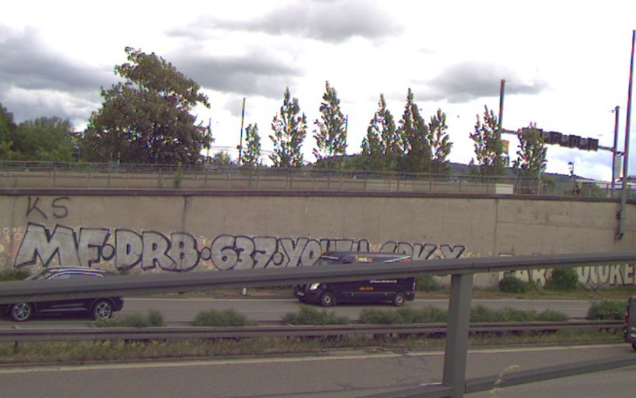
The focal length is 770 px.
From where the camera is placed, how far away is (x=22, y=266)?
3194 cm

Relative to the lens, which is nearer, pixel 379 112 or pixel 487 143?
pixel 379 112

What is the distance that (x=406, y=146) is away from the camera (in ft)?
225

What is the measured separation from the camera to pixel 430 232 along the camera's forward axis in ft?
153

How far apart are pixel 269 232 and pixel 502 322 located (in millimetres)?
14320

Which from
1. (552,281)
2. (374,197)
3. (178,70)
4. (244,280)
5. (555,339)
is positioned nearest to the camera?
(555,339)

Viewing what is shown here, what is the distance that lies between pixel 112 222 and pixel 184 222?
3691mm

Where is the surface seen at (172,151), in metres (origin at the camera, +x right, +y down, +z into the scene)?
(-8.87, -2.75, 45.79)

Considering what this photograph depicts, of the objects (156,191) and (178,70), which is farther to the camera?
(178,70)

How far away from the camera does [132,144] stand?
4626 centimetres

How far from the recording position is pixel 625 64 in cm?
5723

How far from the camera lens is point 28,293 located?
25.2 meters

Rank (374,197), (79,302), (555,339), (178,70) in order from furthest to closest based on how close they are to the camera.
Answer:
(178,70)
(374,197)
(555,339)
(79,302)

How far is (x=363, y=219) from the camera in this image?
43.4 m

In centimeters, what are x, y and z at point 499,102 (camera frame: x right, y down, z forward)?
(1734, -897, 7565)

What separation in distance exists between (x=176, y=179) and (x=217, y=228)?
9.97 ft

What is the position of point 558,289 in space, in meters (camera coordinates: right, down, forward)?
(14.98, 5.46, 49.76)

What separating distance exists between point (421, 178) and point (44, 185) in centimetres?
2948

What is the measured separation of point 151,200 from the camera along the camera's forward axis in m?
35.7

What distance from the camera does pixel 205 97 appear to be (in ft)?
158

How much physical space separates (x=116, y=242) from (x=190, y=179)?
9.95 meters

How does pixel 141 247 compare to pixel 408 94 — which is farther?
pixel 408 94

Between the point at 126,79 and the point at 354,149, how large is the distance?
93.6ft
